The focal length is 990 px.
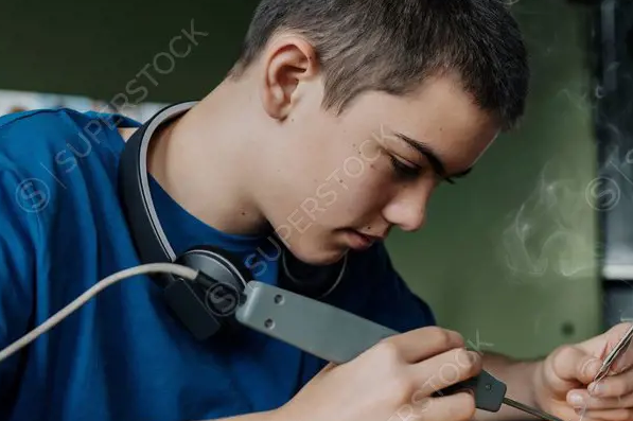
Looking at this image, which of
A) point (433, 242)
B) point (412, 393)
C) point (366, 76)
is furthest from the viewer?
point (433, 242)

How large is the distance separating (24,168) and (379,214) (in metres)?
0.37

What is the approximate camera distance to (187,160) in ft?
3.94

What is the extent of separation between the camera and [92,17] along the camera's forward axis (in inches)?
181

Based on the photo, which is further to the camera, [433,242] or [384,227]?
[433,242]

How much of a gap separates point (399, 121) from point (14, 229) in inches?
15.5

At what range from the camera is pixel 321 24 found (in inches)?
43.5

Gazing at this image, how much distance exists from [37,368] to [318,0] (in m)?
0.50

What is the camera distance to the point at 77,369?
105 cm

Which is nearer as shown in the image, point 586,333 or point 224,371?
point 224,371

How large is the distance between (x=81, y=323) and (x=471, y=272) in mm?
5093

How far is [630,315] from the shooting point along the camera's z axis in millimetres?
5874

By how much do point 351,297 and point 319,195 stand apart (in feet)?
1.22

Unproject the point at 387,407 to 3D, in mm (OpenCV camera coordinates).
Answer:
(61, 171, 851)

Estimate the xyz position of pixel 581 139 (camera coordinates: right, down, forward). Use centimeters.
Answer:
(171, -46, 630)

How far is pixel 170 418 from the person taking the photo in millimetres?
1080

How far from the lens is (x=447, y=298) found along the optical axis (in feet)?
19.3

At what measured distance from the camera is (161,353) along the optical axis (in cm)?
108

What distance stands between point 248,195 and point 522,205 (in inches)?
201

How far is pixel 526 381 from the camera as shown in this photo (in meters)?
1.32

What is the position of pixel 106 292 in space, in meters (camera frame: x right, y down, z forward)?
(-0.22, 0.09, 1.07)

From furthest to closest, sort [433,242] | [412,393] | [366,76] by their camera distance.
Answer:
[433,242] → [366,76] → [412,393]

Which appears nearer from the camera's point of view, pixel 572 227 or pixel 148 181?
pixel 148 181
